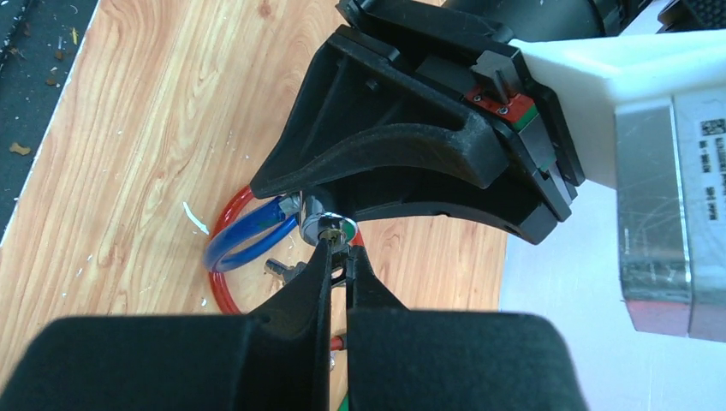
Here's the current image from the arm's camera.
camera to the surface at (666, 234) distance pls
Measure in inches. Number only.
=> 2.5
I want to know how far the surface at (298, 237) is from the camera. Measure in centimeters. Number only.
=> 38.1
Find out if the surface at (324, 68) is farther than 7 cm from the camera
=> yes
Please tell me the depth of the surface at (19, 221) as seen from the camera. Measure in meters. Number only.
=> 0.232
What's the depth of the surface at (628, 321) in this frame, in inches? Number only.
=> 22.4
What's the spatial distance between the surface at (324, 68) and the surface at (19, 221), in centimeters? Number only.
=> 22.4
